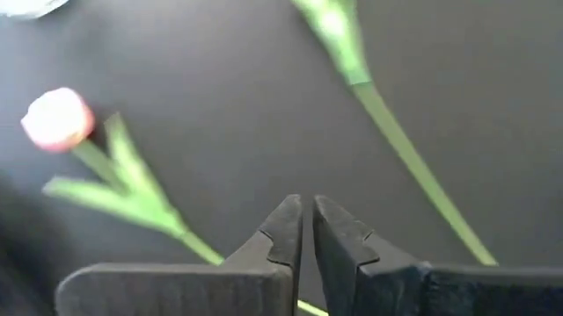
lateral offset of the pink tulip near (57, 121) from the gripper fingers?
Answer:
Around 18.7 cm to the left.
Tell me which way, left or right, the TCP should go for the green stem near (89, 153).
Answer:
Confirmed: left.
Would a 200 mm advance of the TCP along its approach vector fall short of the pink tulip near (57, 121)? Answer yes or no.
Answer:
no
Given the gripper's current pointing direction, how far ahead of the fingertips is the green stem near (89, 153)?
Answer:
Something like 12.6 cm.
